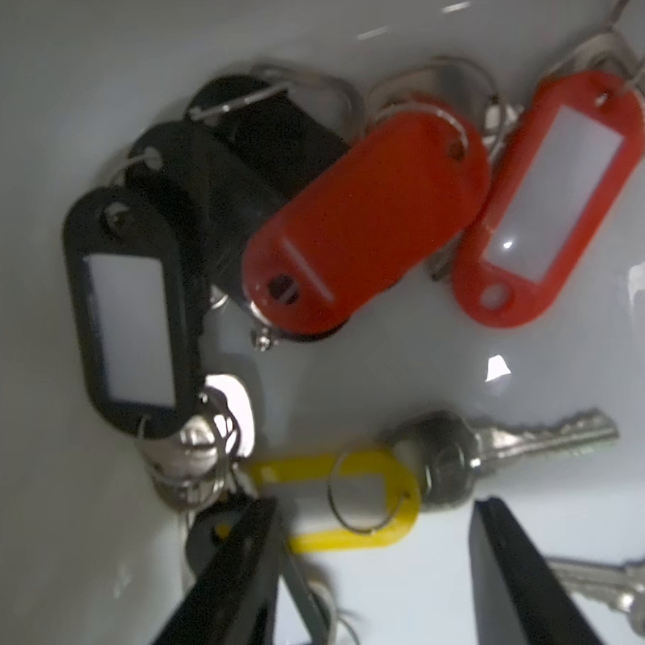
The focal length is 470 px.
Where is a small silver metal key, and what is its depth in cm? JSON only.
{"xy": [450, 452], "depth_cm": 10.6}
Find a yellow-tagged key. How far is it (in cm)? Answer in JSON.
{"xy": [352, 517], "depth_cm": 10.9}
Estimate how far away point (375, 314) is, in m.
0.10
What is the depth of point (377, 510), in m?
0.11
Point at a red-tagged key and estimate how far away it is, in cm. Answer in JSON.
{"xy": [394, 199], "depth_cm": 8.6}
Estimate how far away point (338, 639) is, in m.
0.12
